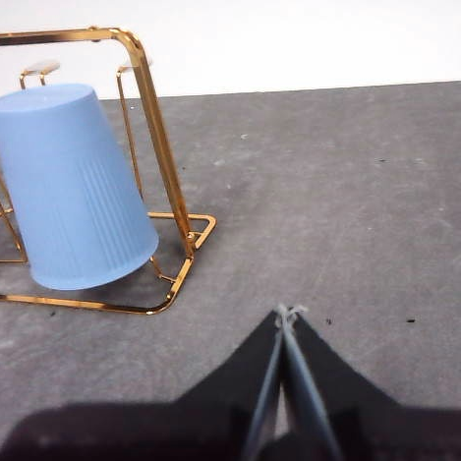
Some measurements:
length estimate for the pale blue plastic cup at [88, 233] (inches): 4.7
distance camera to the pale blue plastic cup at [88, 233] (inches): 10.2
